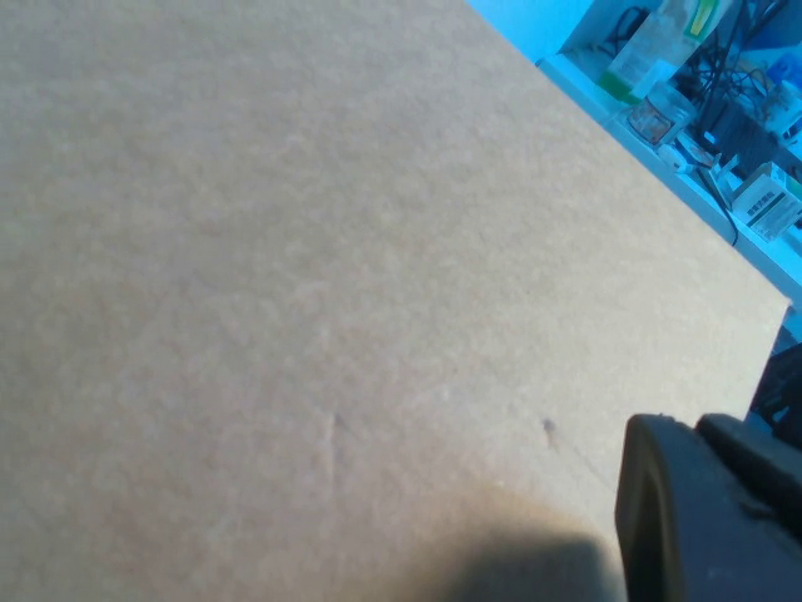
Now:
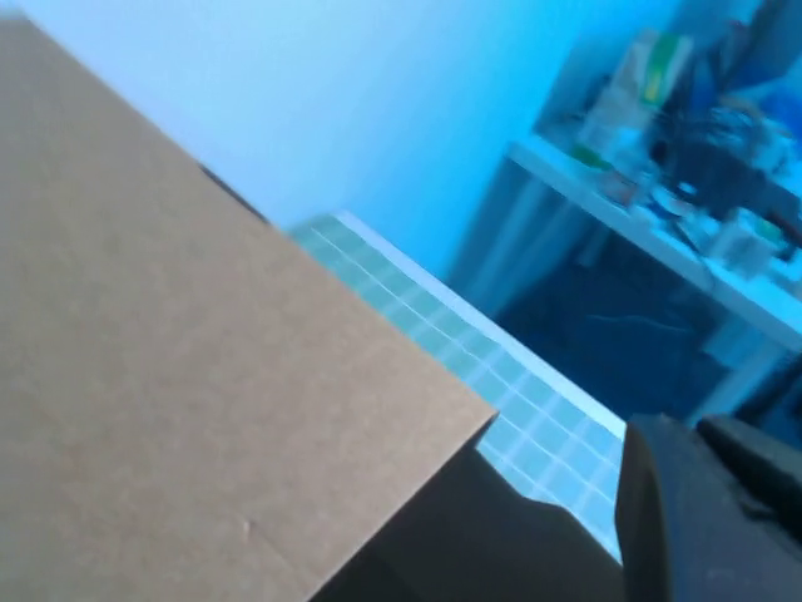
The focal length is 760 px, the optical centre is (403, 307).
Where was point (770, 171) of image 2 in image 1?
[781, 135]
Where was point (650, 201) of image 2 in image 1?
[677, 145]
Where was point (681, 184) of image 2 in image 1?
[706, 134]
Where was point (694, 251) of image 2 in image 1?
[719, 202]
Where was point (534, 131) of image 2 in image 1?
[562, 52]
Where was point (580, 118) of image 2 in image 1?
[607, 51]
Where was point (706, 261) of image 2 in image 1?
[730, 214]
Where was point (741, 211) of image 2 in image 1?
[772, 165]
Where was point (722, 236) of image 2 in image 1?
[748, 189]
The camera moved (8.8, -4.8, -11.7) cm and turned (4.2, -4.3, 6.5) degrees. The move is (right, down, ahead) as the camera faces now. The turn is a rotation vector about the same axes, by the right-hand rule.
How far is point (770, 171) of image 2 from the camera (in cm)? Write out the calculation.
In image 1: (781, 135)
Lens distortion: small
Corrected for the turn = (781, 135) rotated by (-4.2, 4.3, -6.5) degrees = (828, 141)
Parallax in x = 828 - 770 = 58 px
Pixels from centre = 828 - 403 = 425 px
Depth = (focal length * move right - pixels from centre * move ahead) / parallax = (760 * 8.8 - 425 * (-11.7)) / 58 = (6688 - (-4972.5)) / 58 = 11660.5 / 58 = 201.0 cm
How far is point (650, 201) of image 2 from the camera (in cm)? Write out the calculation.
In image 1: (677, 145)
Lens distortion: small
Corrected for the turn = (677, 145) rotated by (-4.2, 4.3, -6.5) degrees = (721, 165)
Parallax in x = 721 - 650 = 71 px
Pixels from centre = 721 - 403 = 318 px
Depth = (focal length * move right - pixels from centre * move ahead) / parallax = (760 * 8.8 - 318 * (-11.7)) / 71 = (6688 - (-3720.6)) / 71 = 10408.6 / 71 = 146.6 cm
